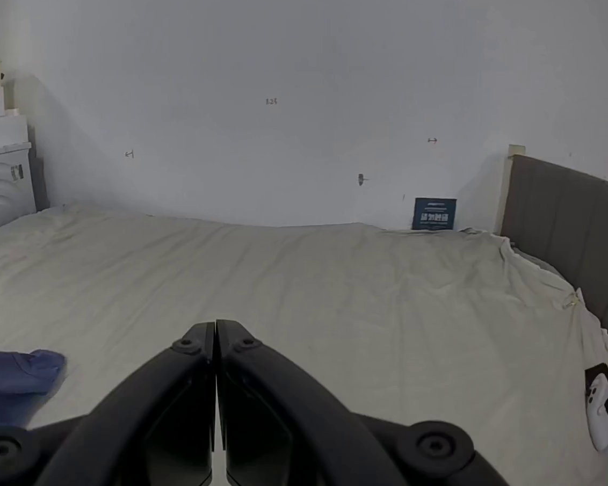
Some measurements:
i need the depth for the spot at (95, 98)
About 41.3 inches.
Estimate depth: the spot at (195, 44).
About 37.7 inches.
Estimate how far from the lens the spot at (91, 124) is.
About 43.2 inches.
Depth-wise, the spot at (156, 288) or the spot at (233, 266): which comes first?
The spot at (156, 288).
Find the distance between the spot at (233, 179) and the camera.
About 45.7 inches.
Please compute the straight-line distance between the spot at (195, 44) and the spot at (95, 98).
About 22.1 inches.
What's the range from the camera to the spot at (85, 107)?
About 42.0 inches.
